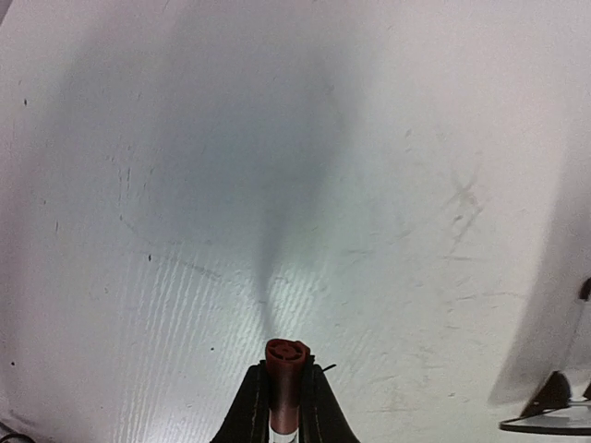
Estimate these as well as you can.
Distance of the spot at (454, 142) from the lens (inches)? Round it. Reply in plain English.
Depth: 7 inches.
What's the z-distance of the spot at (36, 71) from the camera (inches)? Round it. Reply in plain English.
Close to 5 inches.
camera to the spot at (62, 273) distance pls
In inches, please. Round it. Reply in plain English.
Roughly 6 inches.
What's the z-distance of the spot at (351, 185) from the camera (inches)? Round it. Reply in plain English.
7 inches, roughly.
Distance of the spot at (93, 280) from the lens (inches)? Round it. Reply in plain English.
Around 6 inches.
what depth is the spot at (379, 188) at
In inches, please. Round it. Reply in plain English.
Estimated at 7 inches.
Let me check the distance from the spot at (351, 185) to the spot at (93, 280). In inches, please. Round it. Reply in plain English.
About 6 inches, straight-line.
